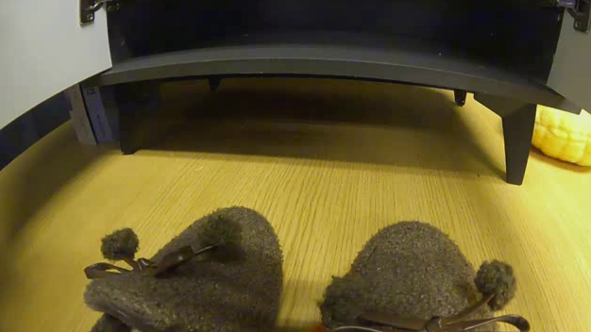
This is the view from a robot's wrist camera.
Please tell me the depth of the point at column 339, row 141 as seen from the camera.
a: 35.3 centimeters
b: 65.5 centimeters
a: 35.3 centimeters
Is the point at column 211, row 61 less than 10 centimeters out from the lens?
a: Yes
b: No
b: No
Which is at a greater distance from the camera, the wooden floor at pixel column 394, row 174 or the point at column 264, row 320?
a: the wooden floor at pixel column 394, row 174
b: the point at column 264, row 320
a: the wooden floor at pixel column 394, row 174
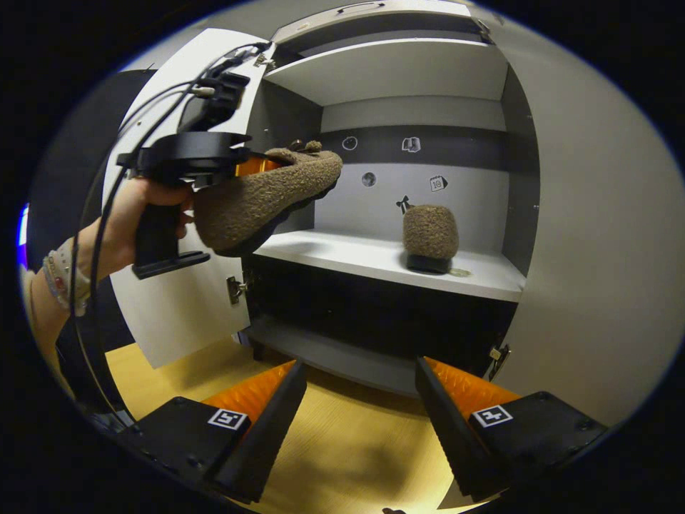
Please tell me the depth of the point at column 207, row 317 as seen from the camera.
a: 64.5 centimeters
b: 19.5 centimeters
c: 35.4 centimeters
c: 35.4 centimeters
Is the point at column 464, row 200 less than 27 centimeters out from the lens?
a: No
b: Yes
a: No
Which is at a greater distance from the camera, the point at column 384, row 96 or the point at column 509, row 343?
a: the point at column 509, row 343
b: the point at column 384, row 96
b: the point at column 384, row 96
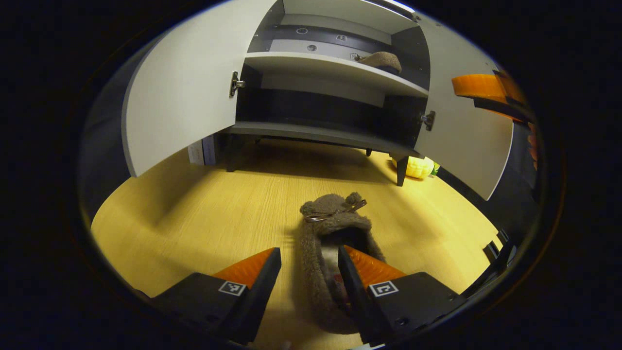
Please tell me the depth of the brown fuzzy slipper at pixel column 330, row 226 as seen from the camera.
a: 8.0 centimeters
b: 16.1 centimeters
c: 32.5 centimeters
b: 16.1 centimeters
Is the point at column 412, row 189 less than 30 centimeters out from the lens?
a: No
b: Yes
a: No
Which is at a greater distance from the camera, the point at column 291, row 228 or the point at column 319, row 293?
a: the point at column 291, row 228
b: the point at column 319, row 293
a: the point at column 291, row 228
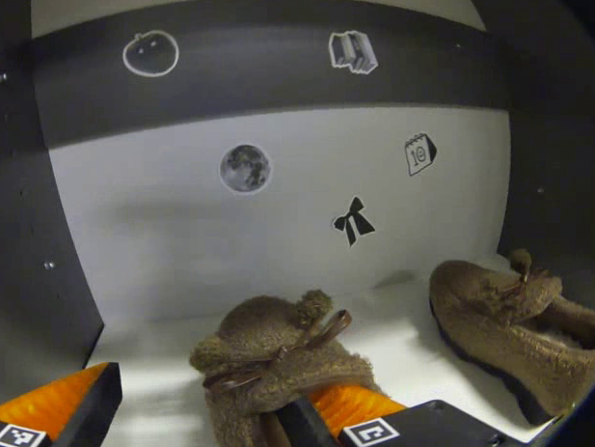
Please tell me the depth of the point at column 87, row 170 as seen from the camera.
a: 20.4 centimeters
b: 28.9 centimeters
a: 20.4 centimeters
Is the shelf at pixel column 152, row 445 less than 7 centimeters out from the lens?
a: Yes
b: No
b: No
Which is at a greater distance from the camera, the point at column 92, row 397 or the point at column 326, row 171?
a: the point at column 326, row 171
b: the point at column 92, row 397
a: the point at column 326, row 171
